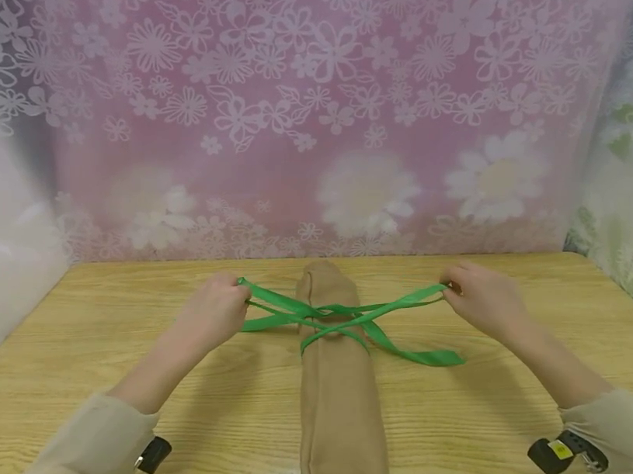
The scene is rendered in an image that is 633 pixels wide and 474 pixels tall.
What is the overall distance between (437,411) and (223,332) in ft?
0.91

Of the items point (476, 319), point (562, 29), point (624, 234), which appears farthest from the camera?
point (624, 234)

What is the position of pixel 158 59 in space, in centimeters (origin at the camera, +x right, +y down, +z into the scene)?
(-21.8, -27.1, 50.4)

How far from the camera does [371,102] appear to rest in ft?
1.80

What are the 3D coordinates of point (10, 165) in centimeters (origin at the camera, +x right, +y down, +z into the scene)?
(-45.3, -11.9, 55.3)

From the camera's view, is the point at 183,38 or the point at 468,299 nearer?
the point at 468,299

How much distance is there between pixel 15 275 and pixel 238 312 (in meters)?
0.41

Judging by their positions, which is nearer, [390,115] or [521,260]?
[390,115]

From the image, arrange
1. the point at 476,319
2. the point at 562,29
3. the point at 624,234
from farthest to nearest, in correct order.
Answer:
the point at 624,234, the point at 562,29, the point at 476,319

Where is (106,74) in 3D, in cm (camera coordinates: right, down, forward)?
(-29.2, -25.2, 51.2)

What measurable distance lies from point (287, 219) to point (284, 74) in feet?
0.88

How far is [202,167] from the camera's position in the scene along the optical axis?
0.61 metres

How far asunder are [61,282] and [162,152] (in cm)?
32.5

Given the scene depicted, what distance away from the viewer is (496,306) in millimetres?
382

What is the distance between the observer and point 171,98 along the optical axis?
54.0 cm

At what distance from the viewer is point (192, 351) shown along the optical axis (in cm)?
36.1

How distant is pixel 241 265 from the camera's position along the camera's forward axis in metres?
0.71

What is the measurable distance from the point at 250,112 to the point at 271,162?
90mm

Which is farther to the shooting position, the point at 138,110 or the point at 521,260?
the point at 521,260

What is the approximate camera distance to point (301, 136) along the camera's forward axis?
1.883ft

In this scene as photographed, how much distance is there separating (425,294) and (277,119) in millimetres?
354

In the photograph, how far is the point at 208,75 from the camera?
52.7cm

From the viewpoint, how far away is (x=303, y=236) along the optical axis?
697mm
